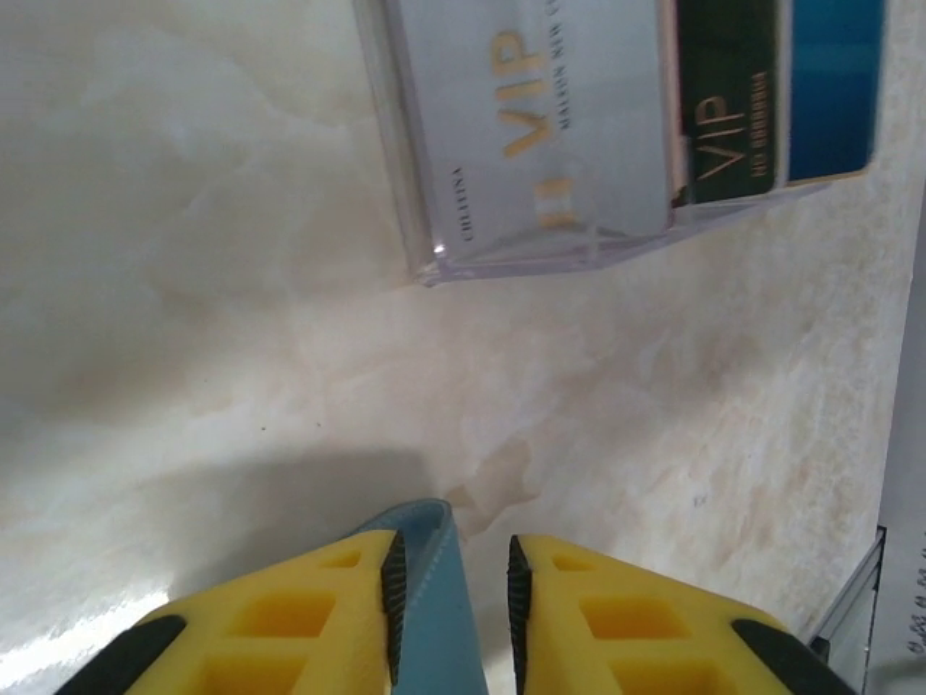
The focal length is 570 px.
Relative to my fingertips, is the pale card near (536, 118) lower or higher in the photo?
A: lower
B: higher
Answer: B: higher
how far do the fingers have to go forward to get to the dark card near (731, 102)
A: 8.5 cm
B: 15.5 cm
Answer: A: 8.5 cm
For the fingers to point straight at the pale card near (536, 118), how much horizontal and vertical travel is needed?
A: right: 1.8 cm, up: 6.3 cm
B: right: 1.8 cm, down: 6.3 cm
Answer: A: right: 1.8 cm, up: 6.3 cm
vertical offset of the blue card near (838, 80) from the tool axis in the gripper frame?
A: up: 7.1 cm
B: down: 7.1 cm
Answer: A: up: 7.1 cm
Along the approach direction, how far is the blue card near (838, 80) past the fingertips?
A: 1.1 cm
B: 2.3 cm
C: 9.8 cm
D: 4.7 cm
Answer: C: 9.8 cm
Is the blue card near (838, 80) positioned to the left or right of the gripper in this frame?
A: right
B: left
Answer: A: right
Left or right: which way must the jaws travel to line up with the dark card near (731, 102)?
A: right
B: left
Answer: A: right
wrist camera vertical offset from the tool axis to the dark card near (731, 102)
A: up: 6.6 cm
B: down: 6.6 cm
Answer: A: up: 6.6 cm
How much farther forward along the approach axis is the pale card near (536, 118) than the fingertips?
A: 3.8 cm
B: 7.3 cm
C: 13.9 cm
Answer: B: 7.3 cm
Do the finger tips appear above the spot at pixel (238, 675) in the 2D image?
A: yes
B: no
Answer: A: yes
